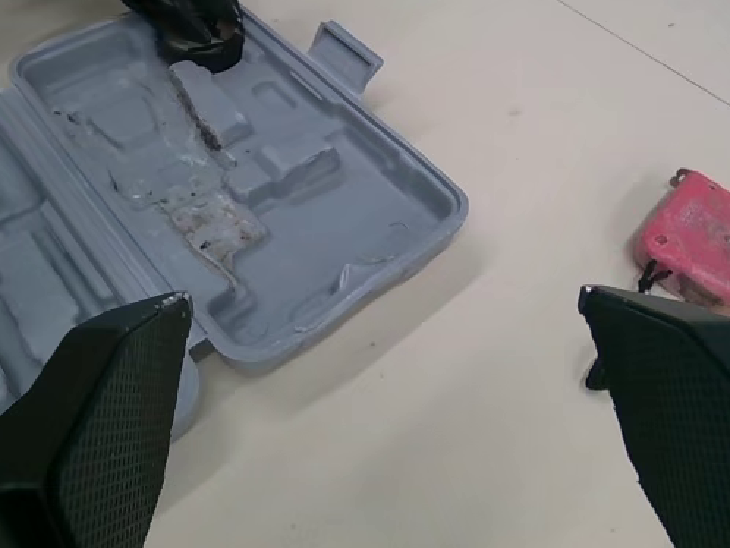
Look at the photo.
how much deeper in the frame is the spot at pixel (x=484, y=293) than the spot at pixel (x=22, y=358)
Use centimetres. Round it. -> 5
What depth would a depth sensor at the camera report for the spot at pixel (x=377, y=495) in centimetres? Round it. -> 19
how far between the spot at pixel (x=22, y=358) and the spot at pixel (x=339, y=299)
Use centimetres. Round it. -> 11
